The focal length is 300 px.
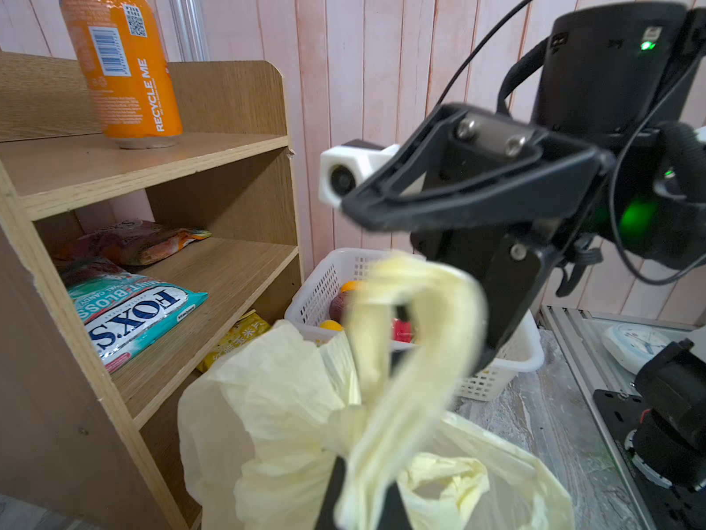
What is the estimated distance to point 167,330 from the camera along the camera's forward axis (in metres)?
0.292

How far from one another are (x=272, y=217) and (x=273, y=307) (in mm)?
160

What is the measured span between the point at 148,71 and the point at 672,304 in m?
0.887

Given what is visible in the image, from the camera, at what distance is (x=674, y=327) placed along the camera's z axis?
564mm

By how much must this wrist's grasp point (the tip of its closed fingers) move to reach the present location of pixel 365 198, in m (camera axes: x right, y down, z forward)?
(0.002, -0.073, 0.001)

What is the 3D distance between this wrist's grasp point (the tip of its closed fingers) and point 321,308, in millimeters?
443

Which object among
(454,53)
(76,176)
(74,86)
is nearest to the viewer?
(76,176)

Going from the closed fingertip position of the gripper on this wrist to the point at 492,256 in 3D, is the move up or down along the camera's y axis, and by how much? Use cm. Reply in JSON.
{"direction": "up", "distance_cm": 5.7}

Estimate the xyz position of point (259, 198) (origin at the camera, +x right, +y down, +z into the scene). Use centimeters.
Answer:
(-14.0, -9.2, 45.5)

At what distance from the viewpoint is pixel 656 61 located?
13.5 cm

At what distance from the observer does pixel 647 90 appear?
0.458 ft

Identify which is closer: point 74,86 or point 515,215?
point 515,215

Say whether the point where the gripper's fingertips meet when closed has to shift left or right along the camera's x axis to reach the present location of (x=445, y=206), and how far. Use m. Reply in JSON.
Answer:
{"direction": "right", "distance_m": 0.026}

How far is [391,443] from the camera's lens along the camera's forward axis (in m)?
0.066

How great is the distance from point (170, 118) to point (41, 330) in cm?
20.2

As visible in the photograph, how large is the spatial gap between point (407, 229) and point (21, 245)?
0.601 feet

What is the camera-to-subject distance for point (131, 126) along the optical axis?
10.64 inches

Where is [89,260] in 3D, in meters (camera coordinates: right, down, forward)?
(-0.301, -0.004, 0.348)

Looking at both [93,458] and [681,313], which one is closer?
[93,458]

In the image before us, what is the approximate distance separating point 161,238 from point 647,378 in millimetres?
611

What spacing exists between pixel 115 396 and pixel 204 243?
1.038 feet

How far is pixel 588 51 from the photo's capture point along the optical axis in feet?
0.476

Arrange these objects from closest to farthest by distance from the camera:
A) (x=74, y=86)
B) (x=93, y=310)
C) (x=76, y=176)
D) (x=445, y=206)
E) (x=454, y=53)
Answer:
(x=445, y=206) → (x=76, y=176) → (x=93, y=310) → (x=74, y=86) → (x=454, y=53)

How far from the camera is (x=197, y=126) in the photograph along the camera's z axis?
0.431 m

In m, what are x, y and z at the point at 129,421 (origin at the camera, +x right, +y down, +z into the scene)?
(-0.156, 0.102, 0.209)

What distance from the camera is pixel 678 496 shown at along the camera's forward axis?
0.308m

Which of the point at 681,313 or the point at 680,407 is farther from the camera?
the point at 681,313
